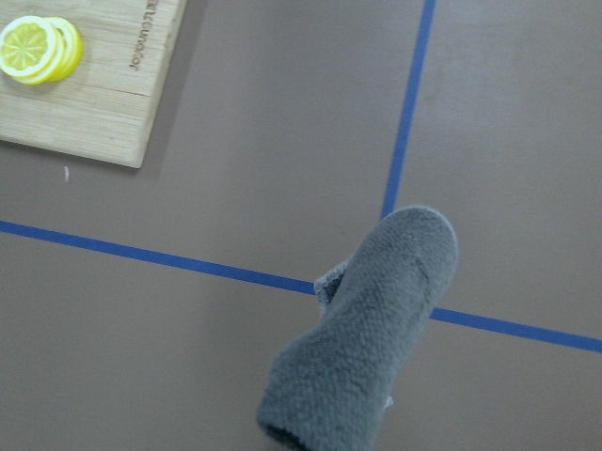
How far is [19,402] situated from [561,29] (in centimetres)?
58.3

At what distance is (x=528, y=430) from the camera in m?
0.34

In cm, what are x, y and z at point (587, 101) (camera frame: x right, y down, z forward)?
(23.9, -10.2, 36.3)

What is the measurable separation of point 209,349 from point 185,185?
0.15 metres

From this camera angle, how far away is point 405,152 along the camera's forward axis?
0.38 m

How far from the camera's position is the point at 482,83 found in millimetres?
374

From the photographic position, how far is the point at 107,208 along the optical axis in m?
0.40

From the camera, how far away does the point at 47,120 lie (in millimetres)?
405

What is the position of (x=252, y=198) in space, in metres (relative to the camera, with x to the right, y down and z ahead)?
(-0.044, -0.023, 0.388)

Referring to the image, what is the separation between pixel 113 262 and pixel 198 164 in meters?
0.12

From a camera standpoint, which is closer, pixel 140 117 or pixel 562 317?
pixel 562 317

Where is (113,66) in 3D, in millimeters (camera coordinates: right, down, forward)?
(-175, -147, 403)

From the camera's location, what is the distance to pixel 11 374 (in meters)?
0.40

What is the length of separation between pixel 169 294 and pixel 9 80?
0.850 ft

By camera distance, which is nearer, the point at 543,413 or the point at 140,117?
the point at 543,413

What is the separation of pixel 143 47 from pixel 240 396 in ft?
1.07

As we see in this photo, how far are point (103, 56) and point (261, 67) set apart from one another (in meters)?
0.15

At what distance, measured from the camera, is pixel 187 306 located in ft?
1.26

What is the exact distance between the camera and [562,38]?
37.0 centimetres

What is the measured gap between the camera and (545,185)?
0.36 metres
